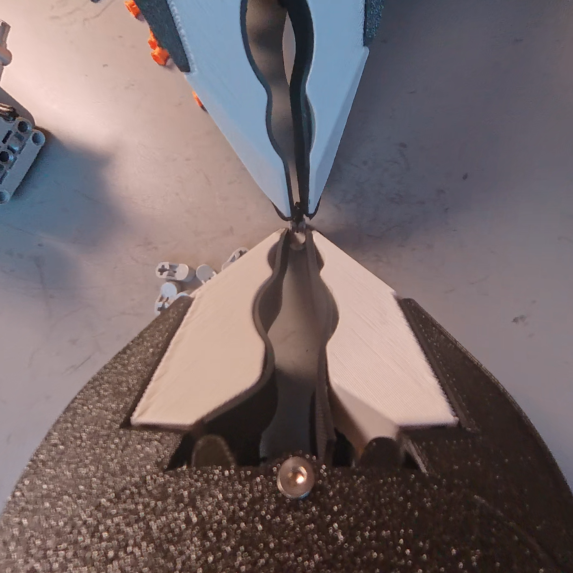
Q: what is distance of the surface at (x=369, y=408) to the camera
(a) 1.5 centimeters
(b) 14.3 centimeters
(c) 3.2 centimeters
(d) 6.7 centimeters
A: d
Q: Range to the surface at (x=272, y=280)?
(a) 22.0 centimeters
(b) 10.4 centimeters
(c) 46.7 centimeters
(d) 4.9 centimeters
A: b
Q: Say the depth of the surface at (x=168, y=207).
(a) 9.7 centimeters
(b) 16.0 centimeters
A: b
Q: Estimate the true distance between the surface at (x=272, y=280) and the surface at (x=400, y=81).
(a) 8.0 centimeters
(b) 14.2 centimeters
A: b
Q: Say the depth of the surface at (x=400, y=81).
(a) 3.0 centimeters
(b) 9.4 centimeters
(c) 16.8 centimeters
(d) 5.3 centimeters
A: c
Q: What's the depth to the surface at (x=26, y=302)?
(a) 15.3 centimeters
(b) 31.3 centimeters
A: a
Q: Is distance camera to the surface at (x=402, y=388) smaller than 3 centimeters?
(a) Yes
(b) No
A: b
